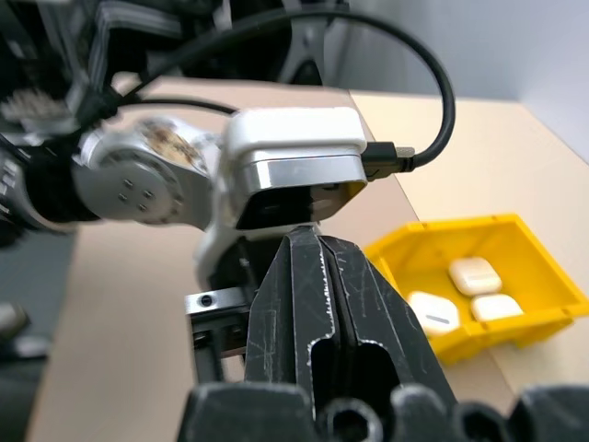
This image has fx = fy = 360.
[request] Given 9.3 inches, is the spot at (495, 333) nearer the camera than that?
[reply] No
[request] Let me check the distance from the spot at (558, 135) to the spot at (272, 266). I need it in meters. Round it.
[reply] That's roughly 0.81 meters.
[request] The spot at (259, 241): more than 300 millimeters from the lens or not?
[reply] No
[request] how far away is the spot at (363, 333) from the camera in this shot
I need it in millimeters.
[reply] It's roughly 61 millimeters from the lens.
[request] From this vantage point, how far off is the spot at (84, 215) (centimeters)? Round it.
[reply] It's roughly 23 centimeters from the lens.
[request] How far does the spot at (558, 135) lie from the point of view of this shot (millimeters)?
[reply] The camera is 678 millimeters from the spot at (558, 135).
